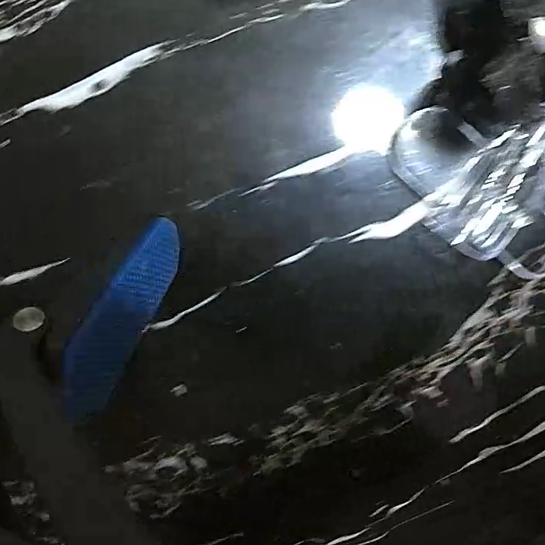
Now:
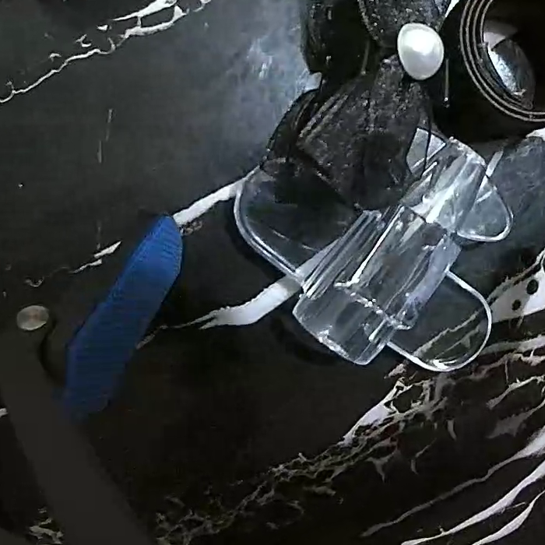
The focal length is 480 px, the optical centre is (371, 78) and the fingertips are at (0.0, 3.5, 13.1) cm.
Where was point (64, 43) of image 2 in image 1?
[247, 8]
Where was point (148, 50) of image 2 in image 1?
[325, 22]
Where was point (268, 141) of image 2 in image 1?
[420, 96]
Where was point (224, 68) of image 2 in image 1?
[387, 41]
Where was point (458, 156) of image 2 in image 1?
out of view
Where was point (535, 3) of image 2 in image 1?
out of view
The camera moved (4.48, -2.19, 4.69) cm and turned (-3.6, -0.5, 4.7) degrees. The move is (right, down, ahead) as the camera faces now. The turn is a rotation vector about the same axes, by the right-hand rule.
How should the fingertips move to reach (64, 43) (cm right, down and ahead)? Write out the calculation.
Same point in image 1: (247, 8)
Lens distortion: too large to triangulate
Depth ≈ 11.9 cm
Right of the camera ≈ -9.0 cm
Down from the camera ≈ -1.0 cm
From the fingertips = (right, down, depth) - fingertips = (-9.0, -1.0, 11.9) - (0.0, 3.5, 13.1) = (-9.0, -4.5, -1.2) cm
Between the fingers? no
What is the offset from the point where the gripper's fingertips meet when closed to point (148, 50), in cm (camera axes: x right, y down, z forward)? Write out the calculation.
Same point in image 1: (325, 22)
Lens distortion: too large to triangulate
Depth ≈ 12.2 cm
Right of the camera ≈ -6.1 cm
Down from the camera ≈ -0.8 cm
From the fingertips = (right, down, depth) - fingertips = (-6.1, -0.8, 12.2) - (0.0, 3.5, 13.1) = (-6.1, -4.3, -0.9) cm
Between the fingers? no
